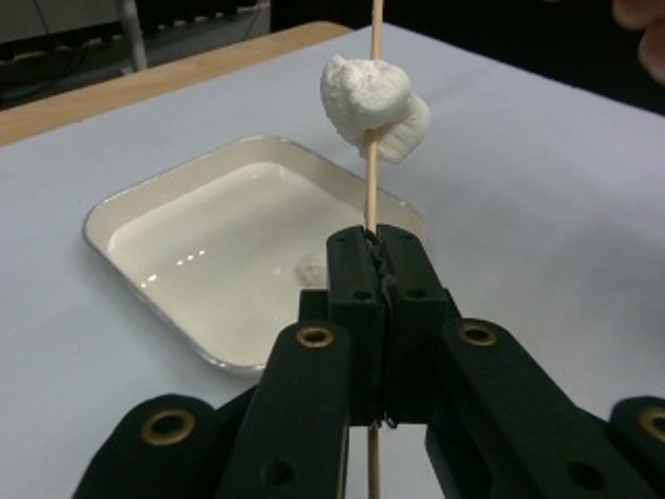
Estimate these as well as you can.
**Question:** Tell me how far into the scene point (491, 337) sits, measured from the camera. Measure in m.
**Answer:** 0.074 m

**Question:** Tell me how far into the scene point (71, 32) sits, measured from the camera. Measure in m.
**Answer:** 1.771 m

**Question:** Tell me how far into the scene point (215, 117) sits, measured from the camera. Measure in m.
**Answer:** 0.372 m

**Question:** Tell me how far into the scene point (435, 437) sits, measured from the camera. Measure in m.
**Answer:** 0.078 m

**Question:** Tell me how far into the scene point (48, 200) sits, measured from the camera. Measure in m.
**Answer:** 0.280 m

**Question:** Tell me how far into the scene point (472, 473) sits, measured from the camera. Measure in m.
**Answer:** 0.067 m

